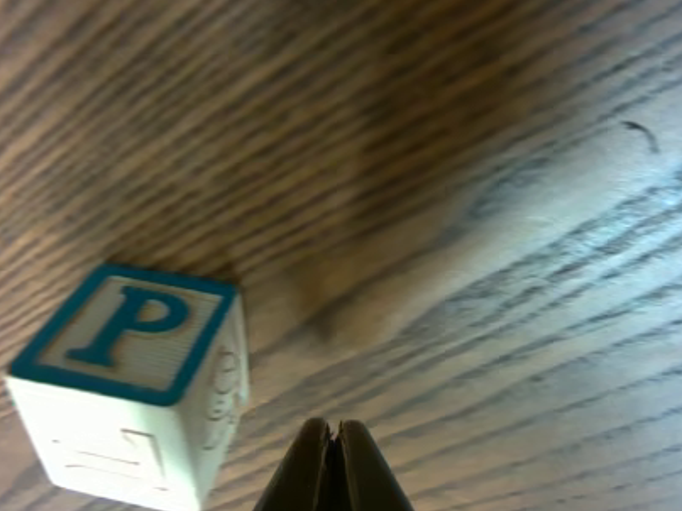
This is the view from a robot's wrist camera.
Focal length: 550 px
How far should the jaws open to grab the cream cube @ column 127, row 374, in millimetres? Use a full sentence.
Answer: The width across the cream cube @ column 127, row 374 works out to 42 mm.
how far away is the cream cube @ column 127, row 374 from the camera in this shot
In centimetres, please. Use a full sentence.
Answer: The cream cube @ column 127, row 374 is at a depth of 8.7 cm.
